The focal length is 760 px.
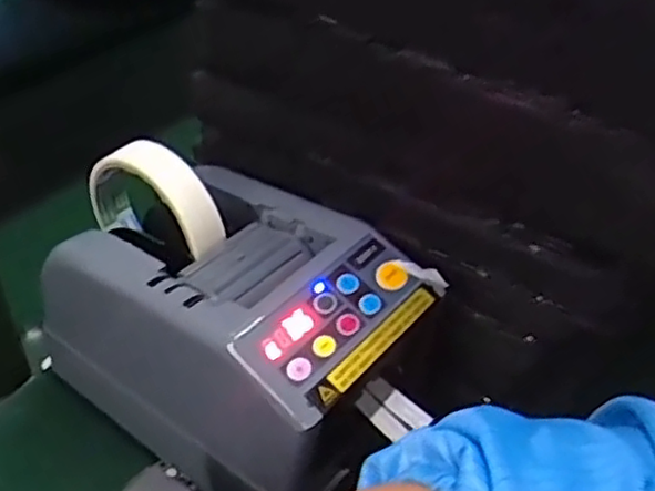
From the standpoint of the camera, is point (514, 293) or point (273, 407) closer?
point (273, 407)

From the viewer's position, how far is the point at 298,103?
0.376 m

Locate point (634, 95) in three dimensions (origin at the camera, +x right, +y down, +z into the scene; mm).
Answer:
(112, -55, 283)

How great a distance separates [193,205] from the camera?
372 millimetres

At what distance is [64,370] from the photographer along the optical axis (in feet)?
1.483

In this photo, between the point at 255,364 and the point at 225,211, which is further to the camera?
the point at 225,211

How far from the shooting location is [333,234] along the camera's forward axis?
0.375 meters

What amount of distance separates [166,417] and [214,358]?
7.9cm

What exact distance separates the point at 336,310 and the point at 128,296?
0.097 metres

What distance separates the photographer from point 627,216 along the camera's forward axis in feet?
1.056

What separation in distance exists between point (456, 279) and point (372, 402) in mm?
79

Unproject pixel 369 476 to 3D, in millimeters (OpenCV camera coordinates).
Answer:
(17, 96, 317)

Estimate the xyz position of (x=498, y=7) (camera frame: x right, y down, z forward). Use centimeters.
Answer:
(6.5, -9.0, 29.0)

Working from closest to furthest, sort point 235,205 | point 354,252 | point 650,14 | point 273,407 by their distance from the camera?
point 650,14
point 273,407
point 354,252
point 235,205

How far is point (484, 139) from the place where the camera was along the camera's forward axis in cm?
33.0

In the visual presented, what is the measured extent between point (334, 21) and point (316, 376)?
0.155 m

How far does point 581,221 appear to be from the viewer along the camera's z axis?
33.2 cm

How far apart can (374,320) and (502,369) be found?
97 mm

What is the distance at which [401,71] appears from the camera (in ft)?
1.092

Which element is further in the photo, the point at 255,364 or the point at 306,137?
the point at 306,137

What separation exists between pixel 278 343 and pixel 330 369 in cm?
2.5

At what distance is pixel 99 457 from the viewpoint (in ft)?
1.362

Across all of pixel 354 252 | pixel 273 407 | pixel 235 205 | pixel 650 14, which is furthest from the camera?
pixel 235 205
